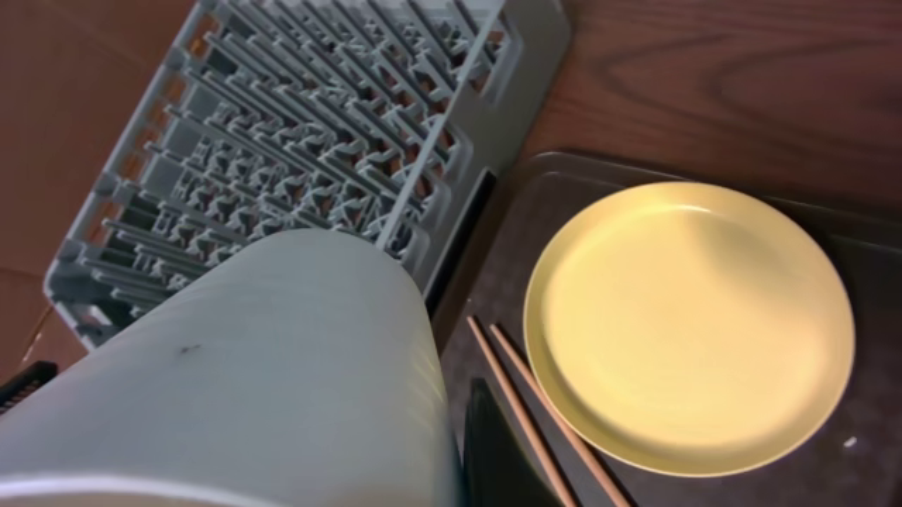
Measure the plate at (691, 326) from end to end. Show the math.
Real span ≈ 18.1 cm
Opposite edges: (689, 183), (689, 475)
Span in pixels = 475 - 183 = 292 px
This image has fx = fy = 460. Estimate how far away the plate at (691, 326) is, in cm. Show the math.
Depth = focal length * real span / span in pixels = 460 * 18.1 / 292 = 28.5 cm
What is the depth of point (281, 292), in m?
0.087
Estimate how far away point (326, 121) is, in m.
0.508
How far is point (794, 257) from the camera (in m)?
0.269
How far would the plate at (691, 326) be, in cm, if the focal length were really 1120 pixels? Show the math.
Depth = focal length * real span / span in pixels = 1120 * 18.1 / 292 = 69.4 cm
